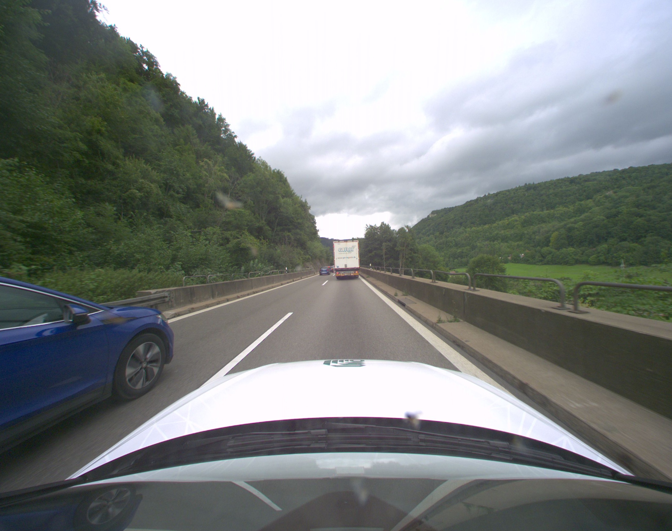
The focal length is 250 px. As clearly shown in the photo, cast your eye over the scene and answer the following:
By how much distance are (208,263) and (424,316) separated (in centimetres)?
1489

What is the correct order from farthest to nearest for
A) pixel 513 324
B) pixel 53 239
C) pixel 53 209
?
pixel 53 239 → pixel 53 209 → pixel 513 324

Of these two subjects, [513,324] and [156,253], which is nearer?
[513,324]

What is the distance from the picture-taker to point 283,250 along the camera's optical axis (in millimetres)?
41642

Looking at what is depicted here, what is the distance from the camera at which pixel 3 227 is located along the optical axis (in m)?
5.71

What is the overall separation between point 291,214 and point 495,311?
50.7 metres

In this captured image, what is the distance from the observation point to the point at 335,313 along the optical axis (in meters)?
7.96

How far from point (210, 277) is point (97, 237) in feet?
16.9

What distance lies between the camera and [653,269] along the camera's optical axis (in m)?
9.40

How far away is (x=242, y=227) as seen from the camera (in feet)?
127

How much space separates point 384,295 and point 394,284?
6.52 ft

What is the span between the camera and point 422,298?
8961 millimetres

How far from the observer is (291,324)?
6458 mm

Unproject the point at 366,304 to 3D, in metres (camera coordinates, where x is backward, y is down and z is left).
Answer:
(-9.52, 1.51, -0.98)

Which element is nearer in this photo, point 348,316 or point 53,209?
point 348,316

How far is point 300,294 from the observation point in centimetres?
1351

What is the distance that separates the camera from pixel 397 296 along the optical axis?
1067cm

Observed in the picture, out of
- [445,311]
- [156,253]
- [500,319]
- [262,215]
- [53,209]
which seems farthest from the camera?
[262,215]

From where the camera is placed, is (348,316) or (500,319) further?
(348,316)

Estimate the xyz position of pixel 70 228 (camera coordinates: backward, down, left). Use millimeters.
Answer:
(-8967, -1244, 9645)

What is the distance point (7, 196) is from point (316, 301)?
1008 centimetres

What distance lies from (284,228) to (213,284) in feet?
142

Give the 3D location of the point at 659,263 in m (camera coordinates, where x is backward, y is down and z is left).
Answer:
(-9.06, -0.04, -11.48)
